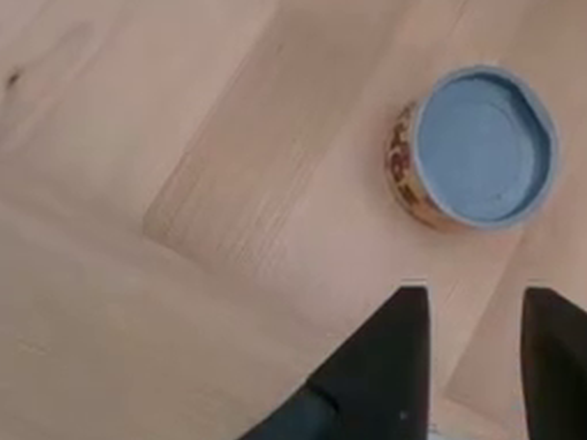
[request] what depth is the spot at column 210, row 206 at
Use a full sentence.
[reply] The spot at column 210, row 206 is at a depth of 0.294 metres.
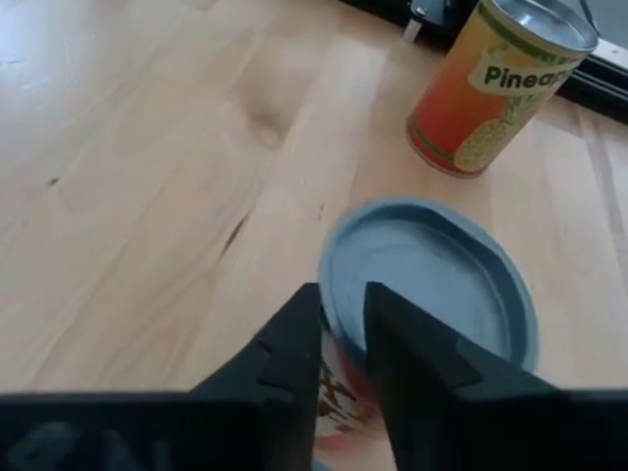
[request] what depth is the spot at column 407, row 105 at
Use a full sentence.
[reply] The spot at column 407, row 105 is at a depth of 0.320 metres.
